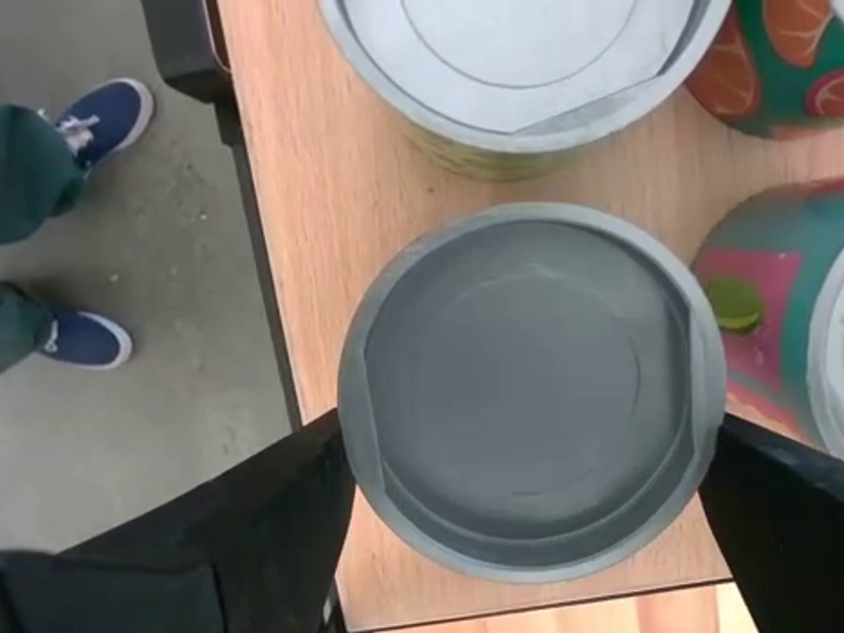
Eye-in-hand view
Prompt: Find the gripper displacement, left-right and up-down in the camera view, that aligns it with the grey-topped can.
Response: 0.2 centimeters to the left; 1.1 centimeters up

